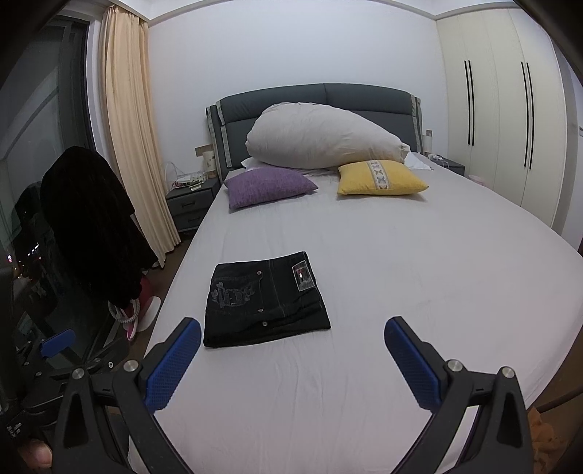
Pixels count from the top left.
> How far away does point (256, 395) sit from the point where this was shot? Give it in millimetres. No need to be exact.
About 350 mm.
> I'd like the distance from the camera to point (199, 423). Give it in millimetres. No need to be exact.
About 297 mm.
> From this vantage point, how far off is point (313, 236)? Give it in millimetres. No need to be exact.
About 819 mm.
